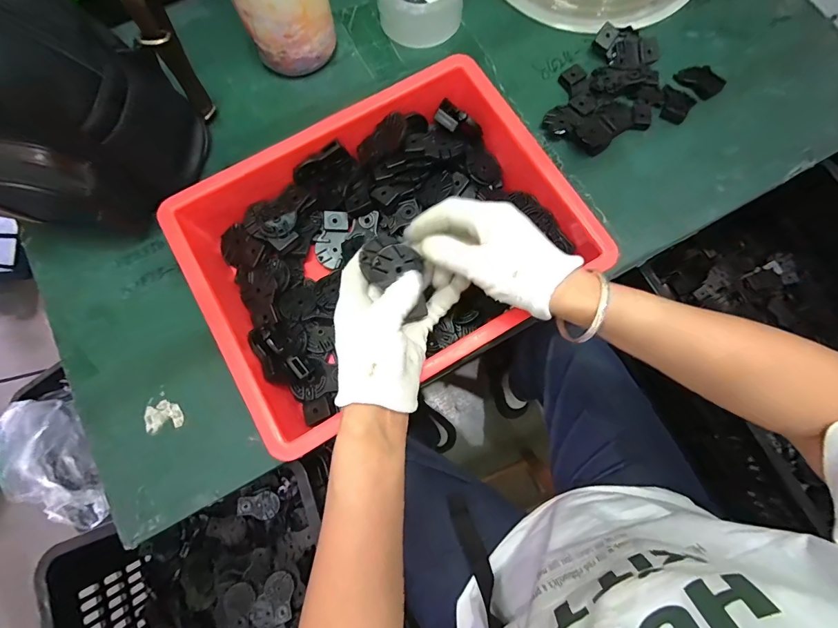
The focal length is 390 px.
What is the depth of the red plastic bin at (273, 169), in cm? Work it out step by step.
Opposite edges: (218, 349), (548, 154)
True span ≈ 39.4 cm
Apparent span = sqrt((548 - 218)^2 + (349 - 154)^2) = 383 px
Depth = focal length * true span / apparent span = 390 * 39.4 / 383 = 40.1 cm
